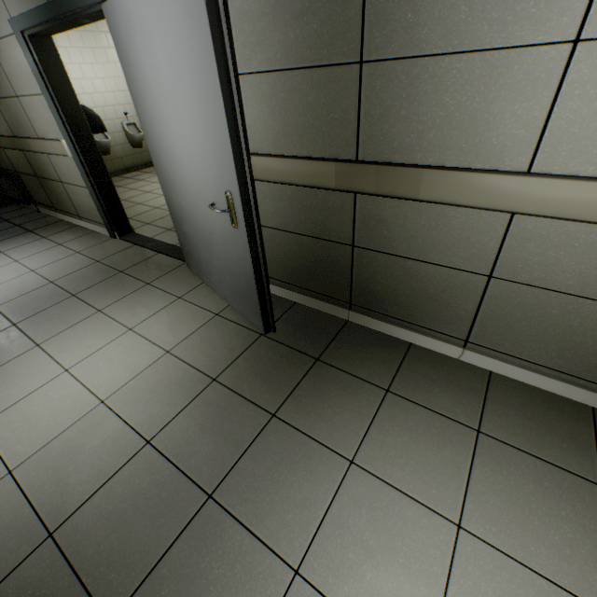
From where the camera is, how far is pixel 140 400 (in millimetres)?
1897

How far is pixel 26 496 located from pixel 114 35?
2.83 m

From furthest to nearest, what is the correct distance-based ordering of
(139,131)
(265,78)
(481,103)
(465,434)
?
(139,131) → (265,78) → (465,434) → (481,103)

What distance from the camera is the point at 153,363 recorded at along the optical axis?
2.15 m

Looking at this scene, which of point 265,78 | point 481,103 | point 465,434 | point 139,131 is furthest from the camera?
point 139,131

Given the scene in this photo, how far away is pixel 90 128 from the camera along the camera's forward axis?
11.1 feet

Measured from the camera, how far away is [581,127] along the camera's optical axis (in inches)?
45.3

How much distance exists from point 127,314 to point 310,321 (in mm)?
1623

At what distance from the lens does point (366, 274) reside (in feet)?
6.82

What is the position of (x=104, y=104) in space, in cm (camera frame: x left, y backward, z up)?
(419, -646, 419)

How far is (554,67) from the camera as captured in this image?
111 centimetres

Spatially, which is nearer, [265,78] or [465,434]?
[465,434]

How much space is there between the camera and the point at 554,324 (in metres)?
1.57

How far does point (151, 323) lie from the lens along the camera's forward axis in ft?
8.27

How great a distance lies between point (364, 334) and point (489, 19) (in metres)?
1.75

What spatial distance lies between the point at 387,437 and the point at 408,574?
0.55m

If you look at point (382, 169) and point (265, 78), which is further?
point (265, 78)

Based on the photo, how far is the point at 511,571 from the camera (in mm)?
1150

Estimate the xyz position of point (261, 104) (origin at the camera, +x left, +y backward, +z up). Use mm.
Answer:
(228, -1844, 1201)

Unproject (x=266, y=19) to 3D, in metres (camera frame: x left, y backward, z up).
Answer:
(0.17, -1.58, 1.47)

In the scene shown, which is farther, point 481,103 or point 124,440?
point 124,440

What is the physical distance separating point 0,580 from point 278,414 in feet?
4.32

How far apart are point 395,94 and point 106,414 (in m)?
2.39
